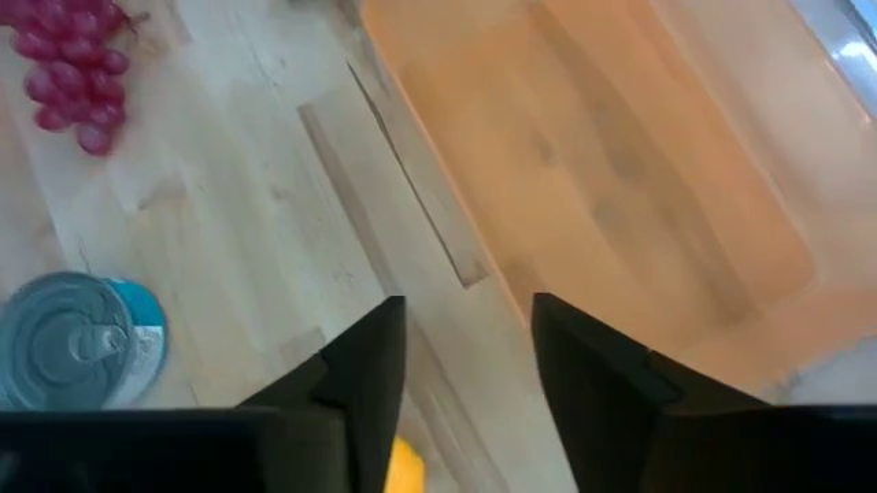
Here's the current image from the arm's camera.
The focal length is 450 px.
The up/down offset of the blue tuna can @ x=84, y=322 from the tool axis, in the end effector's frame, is 7.4 centimeters down.
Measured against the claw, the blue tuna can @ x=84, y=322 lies left.
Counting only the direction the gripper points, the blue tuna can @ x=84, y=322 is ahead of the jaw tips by 12.1 centimeters.
